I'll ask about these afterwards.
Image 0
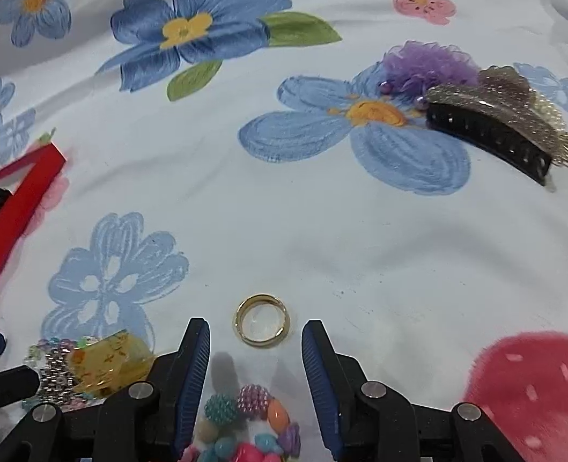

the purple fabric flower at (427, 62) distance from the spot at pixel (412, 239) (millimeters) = 140
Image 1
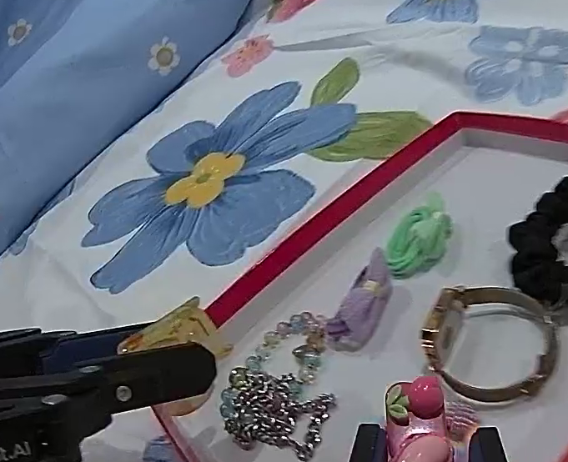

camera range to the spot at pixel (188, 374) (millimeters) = 176
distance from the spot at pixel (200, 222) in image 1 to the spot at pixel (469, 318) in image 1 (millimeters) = 253
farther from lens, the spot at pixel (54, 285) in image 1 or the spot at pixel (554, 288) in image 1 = spot at pixel (54, 285) in image 1
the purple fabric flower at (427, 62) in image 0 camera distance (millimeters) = 197
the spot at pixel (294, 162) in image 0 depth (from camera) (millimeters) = 186
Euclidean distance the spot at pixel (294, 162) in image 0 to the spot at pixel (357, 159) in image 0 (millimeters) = 36
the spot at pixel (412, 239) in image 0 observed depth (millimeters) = 144
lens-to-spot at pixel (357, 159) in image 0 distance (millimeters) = 174
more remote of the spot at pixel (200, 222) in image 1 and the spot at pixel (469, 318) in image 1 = spot at pixel (200, 222) in image 1
